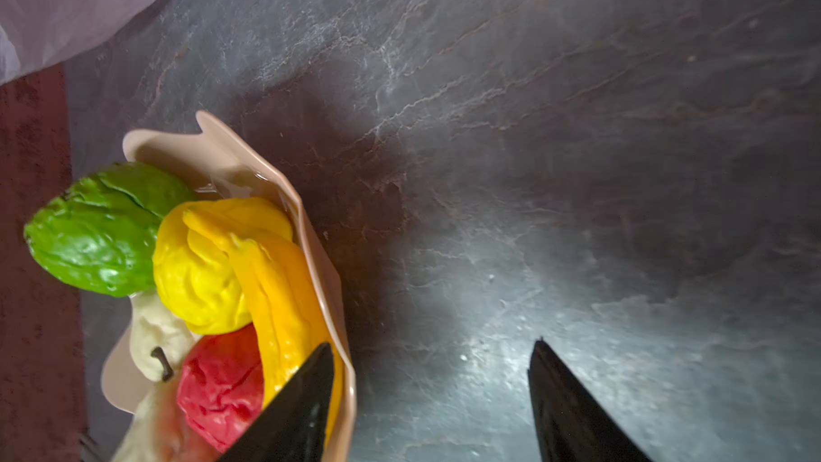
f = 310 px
Tell me how far the end effector's fingertips are from the green fruit at pixel (91,234). [mm] Roughly is fine. Answer in a sentence.
It's 189 millimetres.
